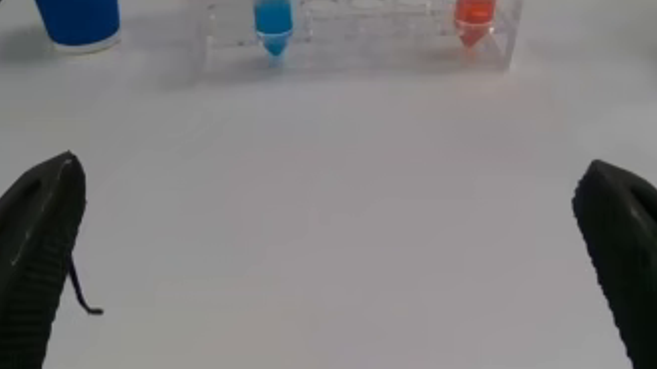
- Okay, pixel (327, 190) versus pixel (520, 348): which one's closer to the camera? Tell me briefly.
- Comparing how far pixel (327, 190) and pixel (520, 348) are from the camera, the nearer is pixel (520, 348).
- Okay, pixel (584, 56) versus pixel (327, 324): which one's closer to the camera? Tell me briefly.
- Comparing how far pixel (584, 56) and pixel (327, 324) are from the camera, the nearer is pixel (327, 324).
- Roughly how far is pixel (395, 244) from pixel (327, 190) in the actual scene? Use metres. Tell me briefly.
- A string stretched from pixel (395, 244) to pixel (327, 190) would measure 0.056m.
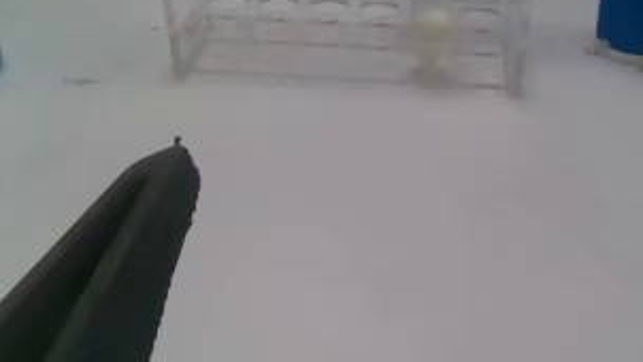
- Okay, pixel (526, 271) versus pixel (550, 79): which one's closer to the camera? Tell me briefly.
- Comparing how far pixel (526, 271) and pixel (550, 79) are from the camera, the nearer is pixel (526, 271).
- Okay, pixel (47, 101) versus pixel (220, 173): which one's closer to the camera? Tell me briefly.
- Comparing how far pixel (47, 101) and pixel (220, 173) are from the camera, the nearer is pixel (220, 173).
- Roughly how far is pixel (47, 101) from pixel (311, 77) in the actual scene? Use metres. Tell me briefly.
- A string stretched from pixel (47, 101) to pixel (311, 77) would measure 0.171m.
